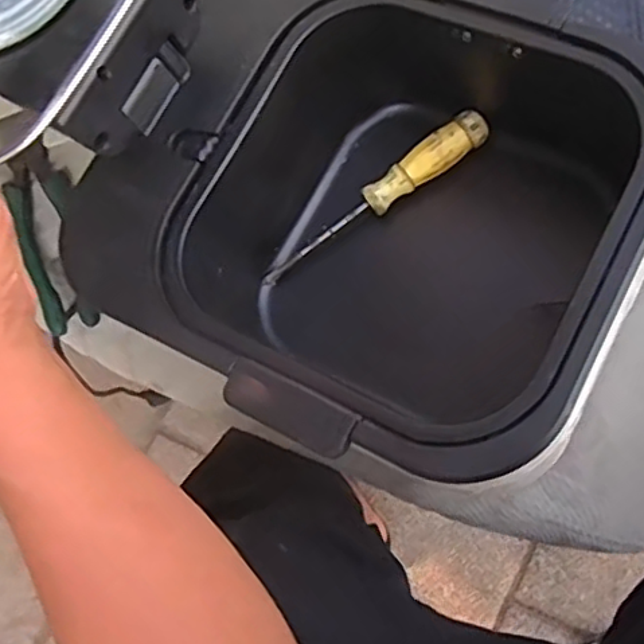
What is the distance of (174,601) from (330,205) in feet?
1.04

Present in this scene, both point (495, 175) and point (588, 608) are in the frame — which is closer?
point (495, 175)

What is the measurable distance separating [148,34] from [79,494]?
0.27 metres

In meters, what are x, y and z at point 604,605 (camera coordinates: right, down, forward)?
(0.345, 0.347, 0.888)

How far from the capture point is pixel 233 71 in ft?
1.62

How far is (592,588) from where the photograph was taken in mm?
892

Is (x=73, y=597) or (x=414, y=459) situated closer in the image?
(x=73, y=597)

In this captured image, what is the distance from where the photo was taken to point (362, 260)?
564 mm

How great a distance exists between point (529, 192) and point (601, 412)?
0.17m

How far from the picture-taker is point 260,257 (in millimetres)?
569

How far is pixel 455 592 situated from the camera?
91.8 cm

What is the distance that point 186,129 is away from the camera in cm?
48.8

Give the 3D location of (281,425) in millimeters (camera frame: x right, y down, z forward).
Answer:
(-20, 56, 411)

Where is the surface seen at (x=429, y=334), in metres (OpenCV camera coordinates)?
(0.079, 0.009, 0.540)

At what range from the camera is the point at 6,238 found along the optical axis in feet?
1.06

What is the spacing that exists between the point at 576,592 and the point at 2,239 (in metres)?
0.81

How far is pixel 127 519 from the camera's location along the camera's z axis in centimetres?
35.3

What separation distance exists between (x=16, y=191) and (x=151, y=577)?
36.8 centimetres

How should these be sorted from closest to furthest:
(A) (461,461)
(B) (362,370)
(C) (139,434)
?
1. (A) (461,461)
2. (B) (362,370)
3. (C) (139,434)

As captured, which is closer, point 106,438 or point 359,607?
point 106,438

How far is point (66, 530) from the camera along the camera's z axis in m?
0.34

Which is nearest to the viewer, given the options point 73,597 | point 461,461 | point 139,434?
point 73,597

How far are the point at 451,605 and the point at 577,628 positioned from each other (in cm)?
15.6
